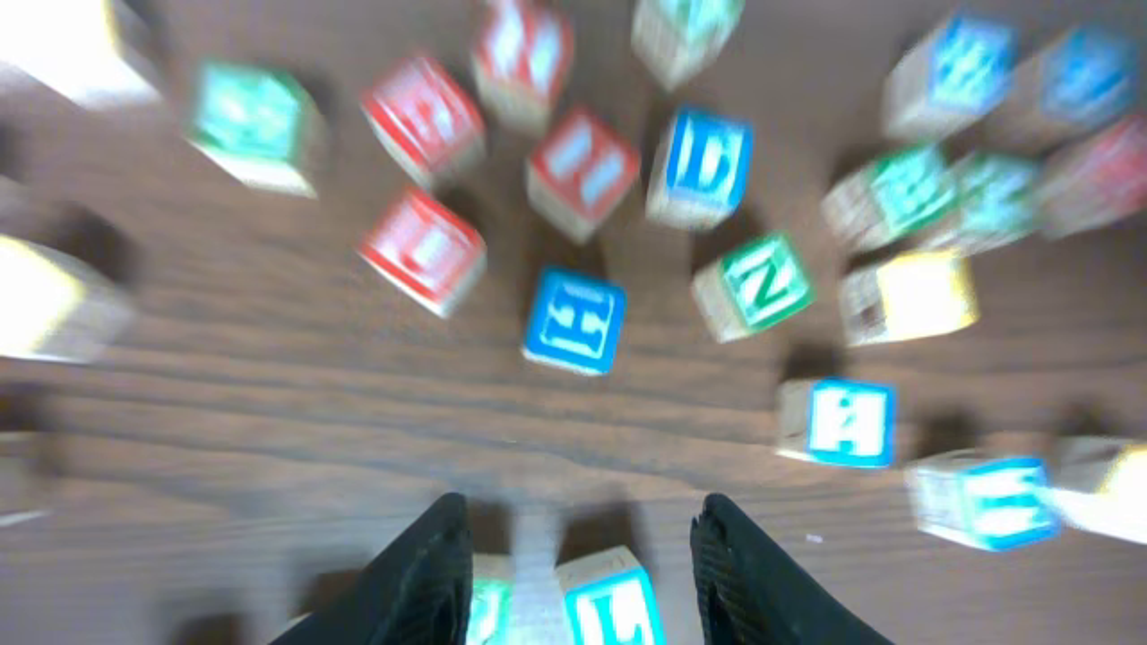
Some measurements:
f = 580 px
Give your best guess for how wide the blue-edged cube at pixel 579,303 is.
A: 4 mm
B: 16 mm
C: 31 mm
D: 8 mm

C

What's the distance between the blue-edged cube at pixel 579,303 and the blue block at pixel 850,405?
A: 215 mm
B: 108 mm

B

